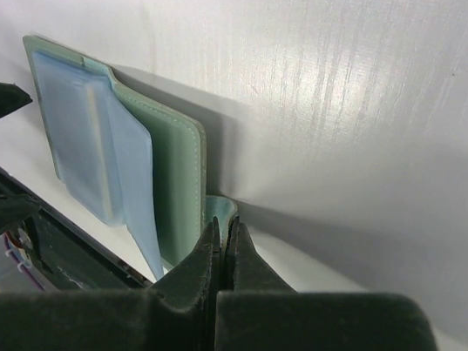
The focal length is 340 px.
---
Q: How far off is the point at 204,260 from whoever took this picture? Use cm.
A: 10.0 centimeters
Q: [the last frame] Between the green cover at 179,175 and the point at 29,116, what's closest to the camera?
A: the green cover at 179,175
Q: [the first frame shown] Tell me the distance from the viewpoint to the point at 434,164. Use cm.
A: 9.7 centimeters
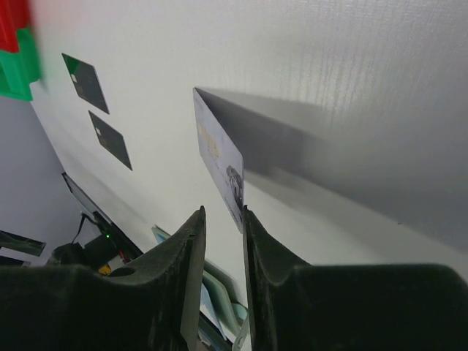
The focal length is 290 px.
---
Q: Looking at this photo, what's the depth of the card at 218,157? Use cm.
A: 17.3 centimeters
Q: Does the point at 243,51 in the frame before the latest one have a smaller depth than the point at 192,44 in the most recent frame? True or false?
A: true
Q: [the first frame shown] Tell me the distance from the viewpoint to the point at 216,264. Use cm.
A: 9.8 centimeters
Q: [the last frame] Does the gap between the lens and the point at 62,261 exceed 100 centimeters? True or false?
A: false
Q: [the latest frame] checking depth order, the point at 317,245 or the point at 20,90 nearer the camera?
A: the point at 317,245
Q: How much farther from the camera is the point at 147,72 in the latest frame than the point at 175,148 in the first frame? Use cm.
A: 7.8 centimeters
